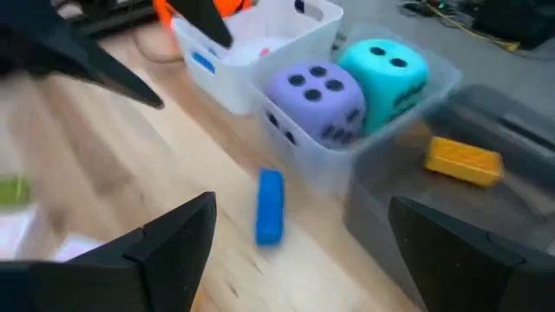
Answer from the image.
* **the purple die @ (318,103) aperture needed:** 104 millimeters
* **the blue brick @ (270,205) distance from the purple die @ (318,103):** 100 millimeters
